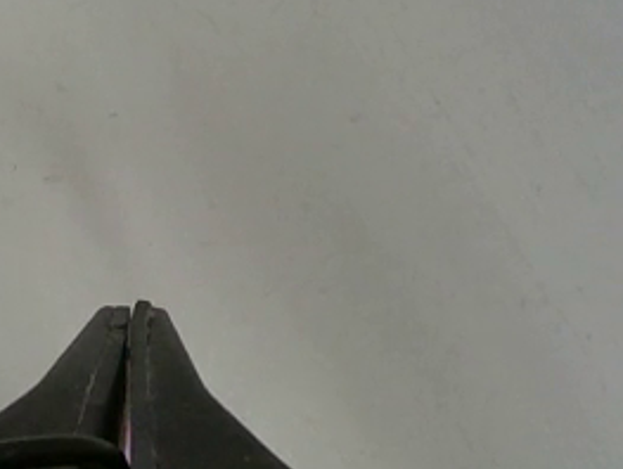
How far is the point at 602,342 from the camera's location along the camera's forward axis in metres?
0.44

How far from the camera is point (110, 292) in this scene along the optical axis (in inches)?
16.51

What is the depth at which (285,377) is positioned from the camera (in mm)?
416

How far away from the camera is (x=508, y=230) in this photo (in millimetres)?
453

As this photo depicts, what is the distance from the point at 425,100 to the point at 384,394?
148 mm

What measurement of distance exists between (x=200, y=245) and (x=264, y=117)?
7.4cm

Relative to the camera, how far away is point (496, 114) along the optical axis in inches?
18.63

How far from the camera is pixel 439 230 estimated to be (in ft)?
1.47

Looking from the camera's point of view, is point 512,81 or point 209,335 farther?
point 512,81

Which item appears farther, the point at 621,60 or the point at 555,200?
the point at 621,60

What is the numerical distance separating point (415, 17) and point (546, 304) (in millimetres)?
159

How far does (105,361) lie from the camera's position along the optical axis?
114 mm

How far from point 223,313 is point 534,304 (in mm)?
142

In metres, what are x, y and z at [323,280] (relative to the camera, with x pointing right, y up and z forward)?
(0.004, -0.021, 0.434)

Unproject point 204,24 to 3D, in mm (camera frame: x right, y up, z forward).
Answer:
(-55, 108, 472)

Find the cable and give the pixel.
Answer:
[5, 458]

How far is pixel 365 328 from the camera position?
42.9 cm
